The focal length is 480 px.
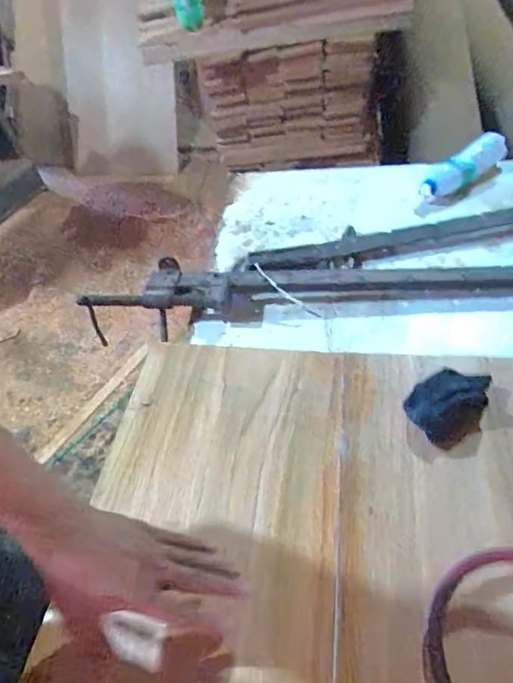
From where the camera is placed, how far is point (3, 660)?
44.4 cm

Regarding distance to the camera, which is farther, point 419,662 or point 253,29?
point 253,29

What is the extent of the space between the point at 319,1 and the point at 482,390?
5.088 feet

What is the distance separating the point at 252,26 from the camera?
172.4 centimetres

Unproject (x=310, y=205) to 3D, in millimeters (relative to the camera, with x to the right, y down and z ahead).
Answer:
(109, -274, 963)

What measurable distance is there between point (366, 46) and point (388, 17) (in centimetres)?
18.0

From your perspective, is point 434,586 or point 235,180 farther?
point 235,180

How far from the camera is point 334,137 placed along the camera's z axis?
1.967 meters

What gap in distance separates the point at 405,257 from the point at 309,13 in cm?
123.9

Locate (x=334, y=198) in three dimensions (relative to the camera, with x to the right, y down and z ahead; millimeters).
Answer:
(158, -288, 960)

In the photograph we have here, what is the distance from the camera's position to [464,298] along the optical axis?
74.4 centimetres

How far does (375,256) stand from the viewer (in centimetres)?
82.3

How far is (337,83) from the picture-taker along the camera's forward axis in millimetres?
1750

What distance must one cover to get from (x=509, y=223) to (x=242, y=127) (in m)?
1.443

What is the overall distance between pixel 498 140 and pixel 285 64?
1033 mm

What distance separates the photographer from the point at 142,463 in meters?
0.618

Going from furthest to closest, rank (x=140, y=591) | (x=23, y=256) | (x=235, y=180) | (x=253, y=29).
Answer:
(x=23, y=256) > (x=253, y=29) > (x=235, y=180) > (x=140, y=591)

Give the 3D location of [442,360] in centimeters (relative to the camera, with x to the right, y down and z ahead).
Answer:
(24.2, 2.5, 61.6)

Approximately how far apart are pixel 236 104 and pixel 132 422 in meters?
1.664

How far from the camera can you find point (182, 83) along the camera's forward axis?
80.09 inches

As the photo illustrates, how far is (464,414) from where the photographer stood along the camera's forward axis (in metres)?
0.563

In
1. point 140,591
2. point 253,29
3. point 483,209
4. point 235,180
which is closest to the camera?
point 140,591

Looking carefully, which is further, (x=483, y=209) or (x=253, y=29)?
(x=253, y=29)
